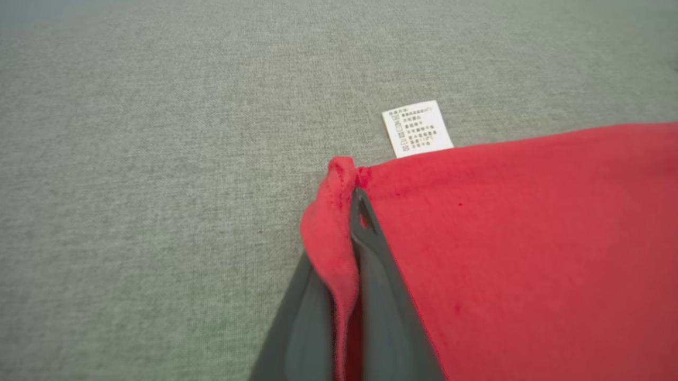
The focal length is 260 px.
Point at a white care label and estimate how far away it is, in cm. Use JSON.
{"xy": [417, 128], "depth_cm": 11.7}
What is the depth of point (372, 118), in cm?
11.9
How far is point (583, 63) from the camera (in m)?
0.150
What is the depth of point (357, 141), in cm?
11.3
